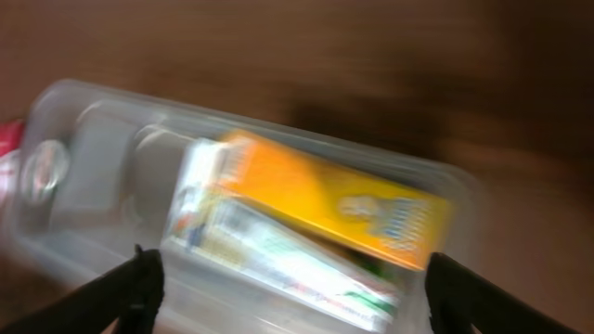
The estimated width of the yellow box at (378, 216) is 4 cm.
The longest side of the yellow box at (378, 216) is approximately 13 cm.
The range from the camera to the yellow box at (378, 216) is 17 cm.
